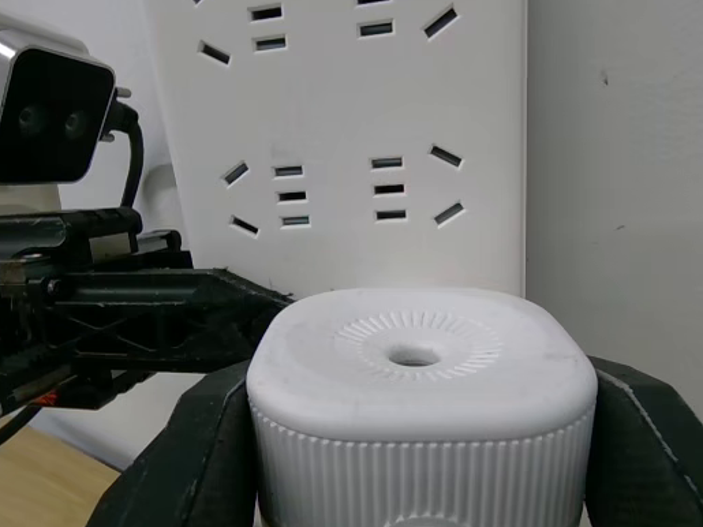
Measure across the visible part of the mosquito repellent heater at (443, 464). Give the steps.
Physical size ≈ 4.9 cm
Opposite edges: (259, 468), (587, 462)
Size in the image = √((587 − 259)² + (468 − 462)²) = 328 px
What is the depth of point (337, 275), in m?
0.131
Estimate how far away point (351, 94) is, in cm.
11.2
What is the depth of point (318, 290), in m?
0.135
